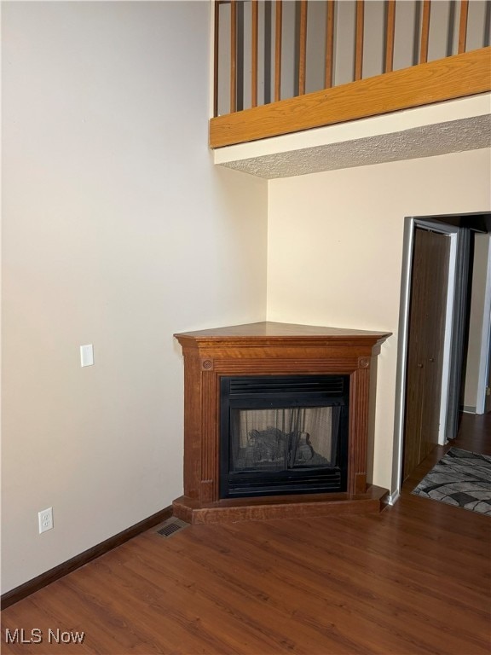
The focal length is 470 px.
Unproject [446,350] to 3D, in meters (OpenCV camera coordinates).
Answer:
(1.80, 0.20, 4.17)

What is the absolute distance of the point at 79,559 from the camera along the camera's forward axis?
94.0 inches

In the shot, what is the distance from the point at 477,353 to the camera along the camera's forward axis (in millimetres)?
5328

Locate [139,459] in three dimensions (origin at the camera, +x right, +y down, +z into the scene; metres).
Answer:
(-0.62, 0.76, 2.70)

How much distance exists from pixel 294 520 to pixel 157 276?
172 centimetres

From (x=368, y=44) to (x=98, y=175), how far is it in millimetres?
2497

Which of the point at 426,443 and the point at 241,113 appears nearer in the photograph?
the point at 241,113

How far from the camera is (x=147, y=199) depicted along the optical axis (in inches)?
102

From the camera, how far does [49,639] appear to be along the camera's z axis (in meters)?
1.92

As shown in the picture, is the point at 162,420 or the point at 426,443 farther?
the point at 426,443

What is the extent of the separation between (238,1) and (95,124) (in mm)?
1618

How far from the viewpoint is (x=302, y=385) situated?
9.68 feet

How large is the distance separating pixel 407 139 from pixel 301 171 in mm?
907

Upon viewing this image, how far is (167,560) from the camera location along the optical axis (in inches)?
96.8

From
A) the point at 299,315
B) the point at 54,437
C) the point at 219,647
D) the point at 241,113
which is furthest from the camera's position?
the point at 299,315

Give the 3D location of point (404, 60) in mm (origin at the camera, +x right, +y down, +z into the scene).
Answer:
(1179, -1982, 3449)

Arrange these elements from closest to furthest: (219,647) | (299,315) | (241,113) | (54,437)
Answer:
1. (219,647)
2. (54,437)
3. (241,113)
4. (299,315)

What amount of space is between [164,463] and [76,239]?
56.5 inches

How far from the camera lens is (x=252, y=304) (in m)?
3.45

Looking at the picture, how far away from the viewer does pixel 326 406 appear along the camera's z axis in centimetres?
302

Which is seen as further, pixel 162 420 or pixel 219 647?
pixel 162 420

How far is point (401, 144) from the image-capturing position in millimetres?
2504

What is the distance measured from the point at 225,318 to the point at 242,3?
2.15 m
